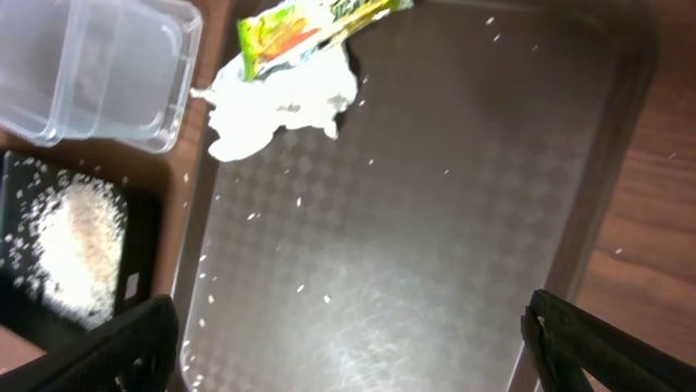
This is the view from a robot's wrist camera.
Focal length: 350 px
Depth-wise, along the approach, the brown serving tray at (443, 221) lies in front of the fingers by 150 millimeters.
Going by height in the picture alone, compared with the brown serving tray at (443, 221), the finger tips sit lower.
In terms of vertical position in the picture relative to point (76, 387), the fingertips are further up.
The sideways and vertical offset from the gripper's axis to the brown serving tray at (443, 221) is 69 millimeters right and 51 millimeters down.
